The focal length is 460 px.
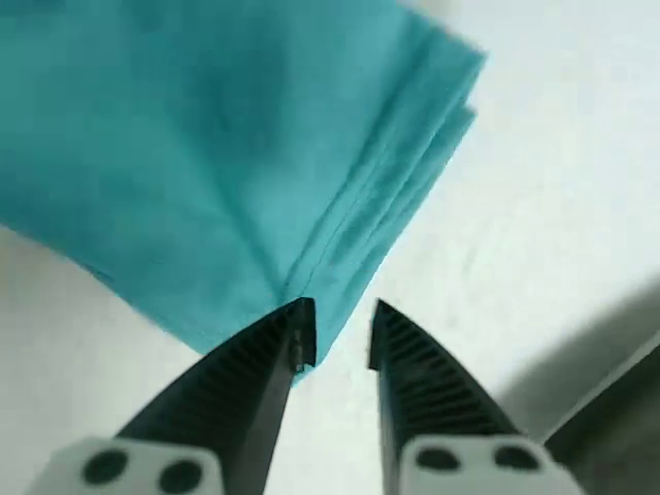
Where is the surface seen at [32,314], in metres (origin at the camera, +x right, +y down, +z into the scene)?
(-0.133, 0.028, 0.201)

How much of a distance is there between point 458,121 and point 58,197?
166mm

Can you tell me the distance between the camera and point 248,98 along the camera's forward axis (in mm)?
185

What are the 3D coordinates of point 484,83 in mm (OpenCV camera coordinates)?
(58, -67, 189)

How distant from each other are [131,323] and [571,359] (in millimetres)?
206

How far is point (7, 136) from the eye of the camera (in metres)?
0.182

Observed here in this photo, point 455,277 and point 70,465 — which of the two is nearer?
point 70,465

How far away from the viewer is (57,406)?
212mm

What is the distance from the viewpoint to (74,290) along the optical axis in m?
0.200

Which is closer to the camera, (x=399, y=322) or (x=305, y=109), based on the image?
(x=399, y=322)

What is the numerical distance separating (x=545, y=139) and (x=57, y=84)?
197mm

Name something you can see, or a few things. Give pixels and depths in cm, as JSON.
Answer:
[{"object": "teal shirt", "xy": [207, 135], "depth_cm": 18.8}]

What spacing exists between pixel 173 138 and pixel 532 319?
17.8 centimetres

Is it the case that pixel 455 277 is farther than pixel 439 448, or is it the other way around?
pixel 455 277

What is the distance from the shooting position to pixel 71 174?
0.616 ft

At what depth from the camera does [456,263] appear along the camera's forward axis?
0.208 meters

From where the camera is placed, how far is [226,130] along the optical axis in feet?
0.616

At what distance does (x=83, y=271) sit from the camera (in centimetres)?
19.8
